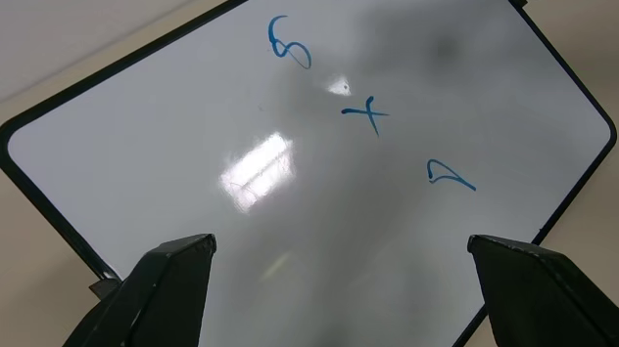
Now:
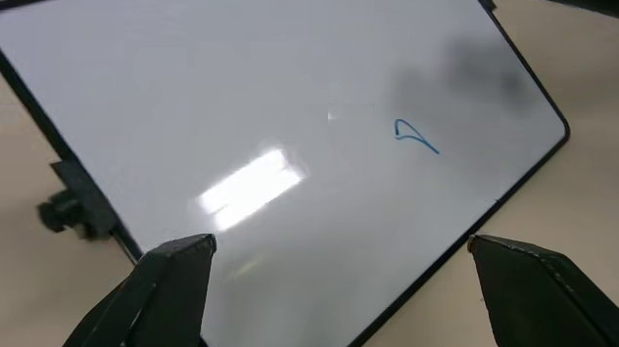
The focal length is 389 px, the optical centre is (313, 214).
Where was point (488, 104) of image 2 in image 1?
[524, 120]
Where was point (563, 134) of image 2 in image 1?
[609, 137]
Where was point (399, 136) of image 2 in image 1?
[432, 179]
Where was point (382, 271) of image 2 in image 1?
[427, 331]
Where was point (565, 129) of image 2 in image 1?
[611, 131]
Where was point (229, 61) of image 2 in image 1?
[246, 131]
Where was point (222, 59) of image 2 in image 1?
[239, 131]
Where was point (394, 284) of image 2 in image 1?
[440, 343]
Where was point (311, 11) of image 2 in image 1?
[326, 53]
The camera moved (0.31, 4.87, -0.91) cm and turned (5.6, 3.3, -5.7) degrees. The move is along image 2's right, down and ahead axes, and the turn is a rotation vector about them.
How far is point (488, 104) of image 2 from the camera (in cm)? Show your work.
Same point in image 1: (524, 120)
Lens distortion: small
Without the rotation = (524, 120) rotated by (-5.6, -3.3, 5.7) degrees = (499, 181)
Parallax in y = 181 - 104 = 77 px
Pixels from centre = 181 - 214 = -33 px
Depth = (focal length × move down - pixels from centre × move ahead) / parallax = (389 × 4.87 - (-33) × (-0.91)) / 77 = (1894.43 - 30.03) / 77 = 1864.4 / 77 = 24.2 cm
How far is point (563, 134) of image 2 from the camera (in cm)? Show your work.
Same point in image 1: (609, 137)
Lens distortion: small
Without the rotation = (609, 137) rotated by (-5.6, -3.3, 5.7) degrees = (576, 205)
Parallax in y = 205 - 134 = 71 px
Pixels from centre = 205 - 214 = -9 px
Depth = (focal length × move down - pixels from centre × move ahead) / parallax = (389 × 4.87 - (-9) × (-0.91)) / 71 = (1894.43 - 8.19) / 71 = 1886.24 / 71 = 26.6 cm
